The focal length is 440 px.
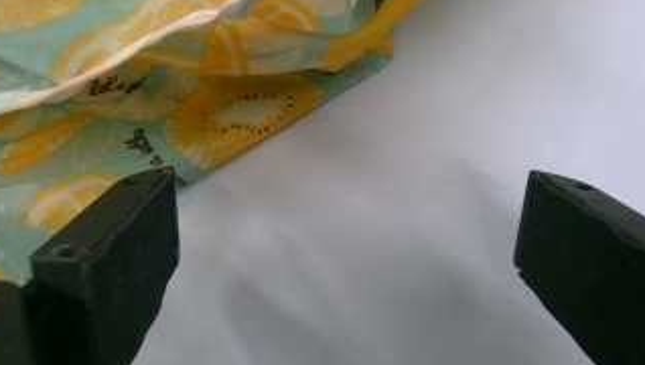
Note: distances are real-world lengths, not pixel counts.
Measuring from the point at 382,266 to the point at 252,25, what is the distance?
7.0cm

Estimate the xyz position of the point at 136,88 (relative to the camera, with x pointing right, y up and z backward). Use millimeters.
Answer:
(-56, 29, -130)

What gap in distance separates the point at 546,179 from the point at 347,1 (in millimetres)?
53

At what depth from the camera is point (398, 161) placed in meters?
0.13

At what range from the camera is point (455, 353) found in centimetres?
11.5

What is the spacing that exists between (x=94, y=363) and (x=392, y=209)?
8.5 cm

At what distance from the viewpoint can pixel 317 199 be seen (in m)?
0.13

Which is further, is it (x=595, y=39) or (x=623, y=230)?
(x=595, y=39)

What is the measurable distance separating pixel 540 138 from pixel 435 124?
1.31 inches

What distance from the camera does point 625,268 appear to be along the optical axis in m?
0.06

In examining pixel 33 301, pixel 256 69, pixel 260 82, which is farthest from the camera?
pixel 260 82

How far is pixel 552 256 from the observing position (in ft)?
0.26

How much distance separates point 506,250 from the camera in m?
0.12

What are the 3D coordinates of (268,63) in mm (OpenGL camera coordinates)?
(-13, 30, -108)

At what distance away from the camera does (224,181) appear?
12.7cm

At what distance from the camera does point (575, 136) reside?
0.464 feet

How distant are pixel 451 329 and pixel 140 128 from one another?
99 mm

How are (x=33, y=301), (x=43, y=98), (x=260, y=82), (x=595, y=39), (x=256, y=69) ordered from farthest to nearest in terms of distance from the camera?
(x=595, y=39)
(x=260, y=82)
(x=256, y=69)
(x=43, y=98)
(x=33, y=301)

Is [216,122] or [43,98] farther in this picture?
[216,122]

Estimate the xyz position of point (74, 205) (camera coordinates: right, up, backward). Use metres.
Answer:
(-0.061, -0.006, -0.106)

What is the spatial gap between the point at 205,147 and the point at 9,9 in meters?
0.05

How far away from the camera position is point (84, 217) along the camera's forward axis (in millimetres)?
71

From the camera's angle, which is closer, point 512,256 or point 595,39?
point 512,256
